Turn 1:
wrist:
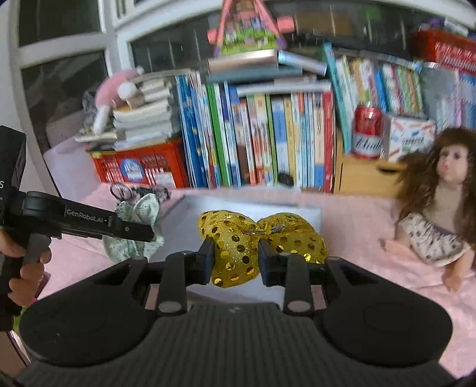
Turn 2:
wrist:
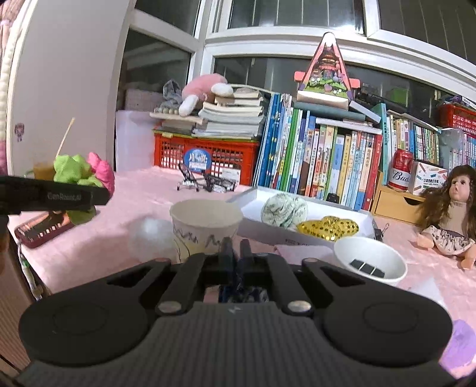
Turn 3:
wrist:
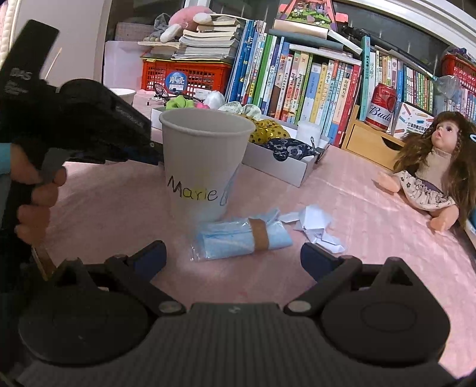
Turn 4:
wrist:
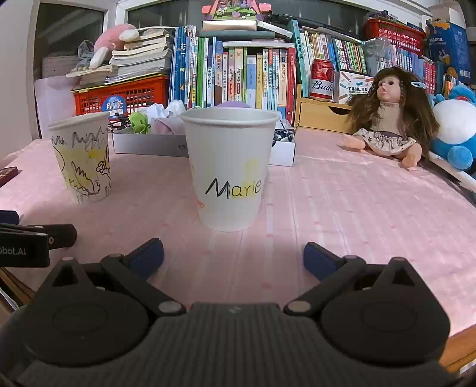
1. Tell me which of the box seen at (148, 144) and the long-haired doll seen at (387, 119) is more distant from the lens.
The long-haired doll
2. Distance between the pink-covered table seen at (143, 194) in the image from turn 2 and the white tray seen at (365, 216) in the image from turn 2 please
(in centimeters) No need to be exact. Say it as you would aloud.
Fifty-four centimetres
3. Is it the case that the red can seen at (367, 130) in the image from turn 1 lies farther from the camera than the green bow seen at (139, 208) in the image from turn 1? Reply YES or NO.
YES
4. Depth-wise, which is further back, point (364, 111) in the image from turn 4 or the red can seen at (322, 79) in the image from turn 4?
The red can seen at (322, 79) in the image from turn 4
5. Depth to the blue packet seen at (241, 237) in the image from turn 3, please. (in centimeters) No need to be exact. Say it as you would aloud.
Seventeen centimetres
